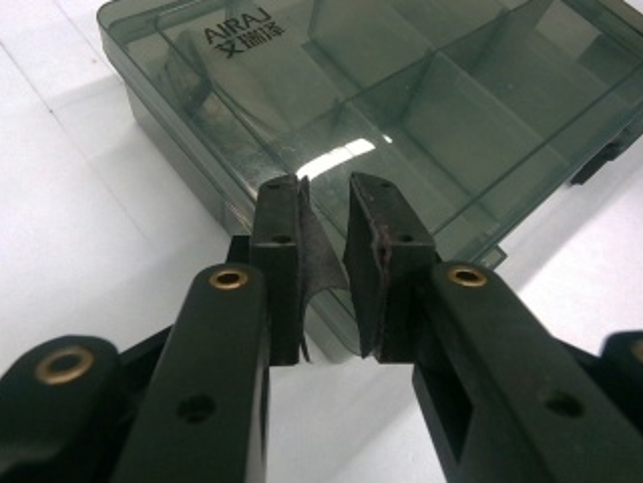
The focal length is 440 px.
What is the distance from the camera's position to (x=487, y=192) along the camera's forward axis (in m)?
0.132

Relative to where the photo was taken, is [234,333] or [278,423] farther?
[278,423]

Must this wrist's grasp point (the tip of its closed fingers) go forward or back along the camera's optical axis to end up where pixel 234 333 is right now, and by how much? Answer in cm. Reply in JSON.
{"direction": "back", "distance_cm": 4.4}

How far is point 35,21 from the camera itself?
0.611 ft

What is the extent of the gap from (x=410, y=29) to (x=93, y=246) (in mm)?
144

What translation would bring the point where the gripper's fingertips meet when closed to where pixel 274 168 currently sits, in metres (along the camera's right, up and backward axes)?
(-0.013, 0.016, -0.017)

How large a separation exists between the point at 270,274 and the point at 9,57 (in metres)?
0.174

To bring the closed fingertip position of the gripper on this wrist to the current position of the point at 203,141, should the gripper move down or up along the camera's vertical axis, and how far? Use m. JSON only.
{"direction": "up", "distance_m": 0.024}

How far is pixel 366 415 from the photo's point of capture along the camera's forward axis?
0.141 m

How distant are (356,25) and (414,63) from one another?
0.029 meters

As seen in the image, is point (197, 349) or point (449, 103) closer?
point (197, 349)

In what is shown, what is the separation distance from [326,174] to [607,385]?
0.088 metres

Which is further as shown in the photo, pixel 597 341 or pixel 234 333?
pixel 597 341

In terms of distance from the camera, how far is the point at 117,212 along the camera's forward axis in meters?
0.155

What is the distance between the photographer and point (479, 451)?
6.1cm

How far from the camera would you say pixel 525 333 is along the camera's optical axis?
0.066m

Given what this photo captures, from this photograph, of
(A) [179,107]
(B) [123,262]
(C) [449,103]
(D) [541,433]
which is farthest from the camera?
(C) [449,103]

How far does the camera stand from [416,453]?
14.0 cm

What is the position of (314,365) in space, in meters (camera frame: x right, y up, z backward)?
(-0.003, -0.041, -0.145)

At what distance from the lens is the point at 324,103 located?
14.3cm

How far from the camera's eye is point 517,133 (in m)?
0.149

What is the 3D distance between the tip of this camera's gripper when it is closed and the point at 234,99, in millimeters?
53

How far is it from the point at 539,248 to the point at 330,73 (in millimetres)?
113

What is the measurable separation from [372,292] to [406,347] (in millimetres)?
13

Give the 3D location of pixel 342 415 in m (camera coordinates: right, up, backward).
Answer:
(0.007, -0.056, -0.140)

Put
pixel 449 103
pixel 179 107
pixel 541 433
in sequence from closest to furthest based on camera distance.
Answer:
1. pixel 541 433
2. pixel 179 107
3. pixel 449 103

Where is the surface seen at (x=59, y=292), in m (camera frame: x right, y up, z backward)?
(-0.086, -0.017, -0.138)
